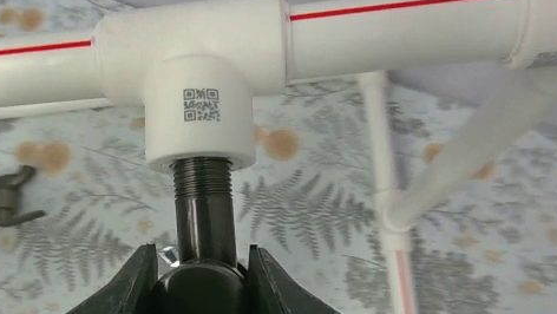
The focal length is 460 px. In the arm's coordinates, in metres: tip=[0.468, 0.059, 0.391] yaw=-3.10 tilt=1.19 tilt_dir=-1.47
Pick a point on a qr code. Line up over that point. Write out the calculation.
Qr code: pixel (201, 100)
Going straight down, the gripper lands at: (203, 258)
Offset right in the image ≈ 0.002 m
Offset up in the image ≈ 0.046 m
Image right, in the arm's axes = (cos(yaw), sin(yaw)) = (cos(-3.10), sin(-3.10)) = (-0.999, -0.042)
Image up, in the arm's axes = (-sin(yaw), cos(yaw)) = (0.042, -0.999)
Move = offset right × image right + offset up × image up = 0.002 × (-0.999, -0.042) + 0.046 × (0.042, -0.999) = (0.000, -0.046) m
New position = tip + move = (0.468, 0.059) + (0.000, -0.046) = (0.468, 0.013) m
Distance to move = √(0.000² + (-0.046)²) = 0.046 m
Already lined up (within 0.02 m)? 0.046 ≥ 0.02, so no
